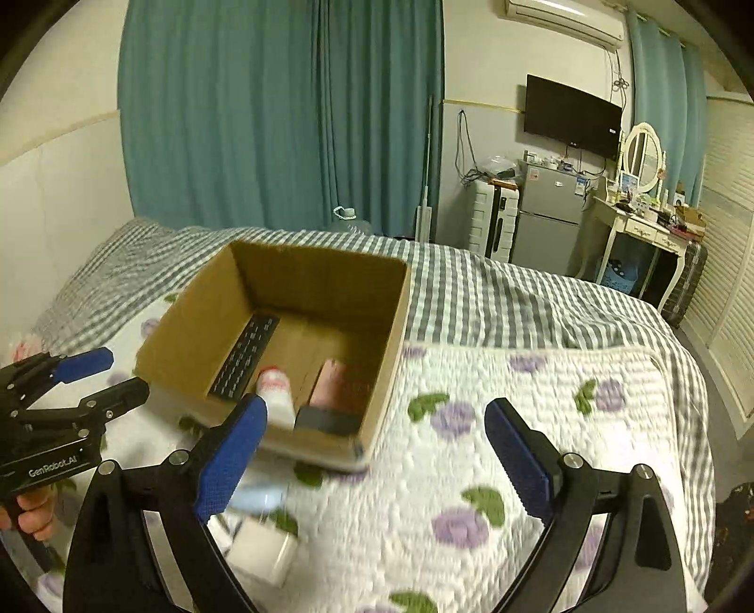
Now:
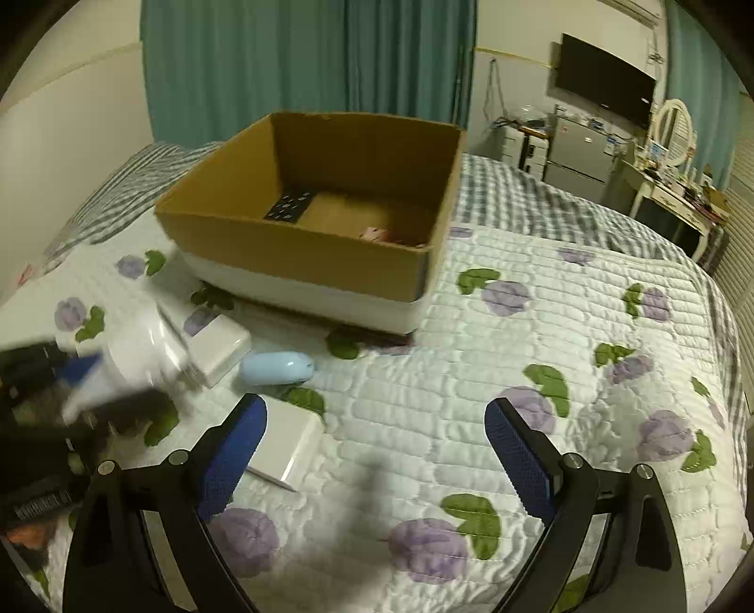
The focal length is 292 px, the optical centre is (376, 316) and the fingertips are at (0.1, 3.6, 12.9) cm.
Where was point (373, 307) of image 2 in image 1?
[326, 459]
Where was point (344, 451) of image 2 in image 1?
[314, 559]
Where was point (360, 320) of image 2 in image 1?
[318, 462]
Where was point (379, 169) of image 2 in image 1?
[335, 298]
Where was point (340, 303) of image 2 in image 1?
[301, 453]
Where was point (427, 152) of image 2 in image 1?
[377, 286]
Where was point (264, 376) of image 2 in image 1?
[246, 507]
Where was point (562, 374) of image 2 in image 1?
[500, 491]
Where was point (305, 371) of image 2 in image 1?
[279, 502]
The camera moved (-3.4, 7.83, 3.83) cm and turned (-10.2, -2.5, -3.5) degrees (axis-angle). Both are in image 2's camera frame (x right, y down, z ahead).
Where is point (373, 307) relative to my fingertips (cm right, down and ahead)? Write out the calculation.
In image 1: (326, 459)
Lens distortion: too large to triangulate
Estimated depth ≈ 19.1 cm
Right of the camera = (x - centre x) · depth / focal length = (373 - 376) · 19.1 / 292 = -0.2 cm
Down from the camera = (y - centre y) · depth / focal length = (307 - 316) · 19.1 / 292 = -0.6 cm
Offset = (right, down, depth) - fingertips = (-0.2, -0.6, 19.1) - (0.1, 3.6, 12.9) = (-0.3, -4.2, 6.2) cm
Is that point where the fingertips would close? no
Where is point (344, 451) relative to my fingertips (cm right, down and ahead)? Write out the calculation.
In image 1: (314, 559)
Lens distortion: too large to triangulate
Estimated depth ≈ 17.1 cm
Right of the camera ≈ -2.0 cm
Down from the camera ≈ 8.5 cm
Offset = (right, down, depth) - fingertips = (-2.0, 8.5, 17.1) - (0.1, 3.6, 12.9) = (-2.1, 4.9, 4.2) cm
Is that point where the fingertips would close? no
